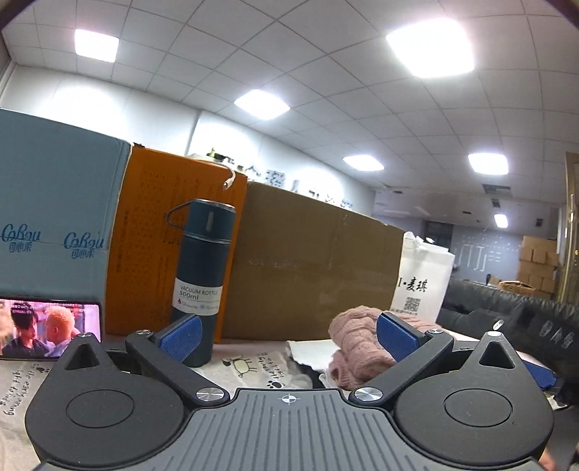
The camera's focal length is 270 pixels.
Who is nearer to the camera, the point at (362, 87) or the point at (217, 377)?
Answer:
The point at (217, 377).
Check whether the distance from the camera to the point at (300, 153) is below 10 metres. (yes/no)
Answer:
Yes.
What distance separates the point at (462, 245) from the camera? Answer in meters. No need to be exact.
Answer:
6.0 metres.
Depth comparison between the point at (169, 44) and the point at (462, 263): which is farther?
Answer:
The point at (462, 263).
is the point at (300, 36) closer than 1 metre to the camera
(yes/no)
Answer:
No.
